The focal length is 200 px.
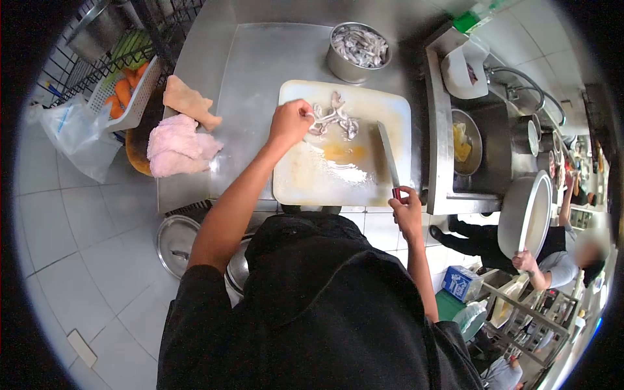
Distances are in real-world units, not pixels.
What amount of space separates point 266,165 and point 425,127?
55.2 cm

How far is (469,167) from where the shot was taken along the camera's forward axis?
2.674ft

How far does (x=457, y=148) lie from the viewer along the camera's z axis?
770mm

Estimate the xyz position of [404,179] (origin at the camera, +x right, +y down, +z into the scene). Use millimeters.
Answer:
(259, -56, 555)

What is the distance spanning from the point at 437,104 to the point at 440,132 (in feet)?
0.307

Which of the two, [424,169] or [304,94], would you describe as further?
[424,169]

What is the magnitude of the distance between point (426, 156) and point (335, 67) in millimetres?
411

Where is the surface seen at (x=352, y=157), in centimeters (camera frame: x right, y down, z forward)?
(9.3, -11.1, 53.1)

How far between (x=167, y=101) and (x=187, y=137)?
0.264 ft

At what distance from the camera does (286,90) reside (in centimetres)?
47.8

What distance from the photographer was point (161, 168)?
24.8 cm

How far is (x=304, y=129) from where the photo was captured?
1.195 ft

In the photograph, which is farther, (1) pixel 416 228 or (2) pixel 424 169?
(2) pixel 424 169

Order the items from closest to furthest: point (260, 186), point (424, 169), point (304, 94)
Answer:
point (260, 186) → point (304, 94) → point (424, 169)

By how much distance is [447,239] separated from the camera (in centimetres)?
138.7

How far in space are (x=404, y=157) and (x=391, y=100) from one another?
0.177m

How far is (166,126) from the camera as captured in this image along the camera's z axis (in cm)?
24.2

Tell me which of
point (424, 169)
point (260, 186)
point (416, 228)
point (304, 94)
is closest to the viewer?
point (260, 186)

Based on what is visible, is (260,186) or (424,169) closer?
(260,186)

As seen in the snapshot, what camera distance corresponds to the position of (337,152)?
52.4cm

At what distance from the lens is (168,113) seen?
0.248 meters

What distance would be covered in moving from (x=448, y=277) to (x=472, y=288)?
29.9 centimetres

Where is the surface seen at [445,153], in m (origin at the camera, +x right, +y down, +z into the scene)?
(0.384, -0.137, 0.502)
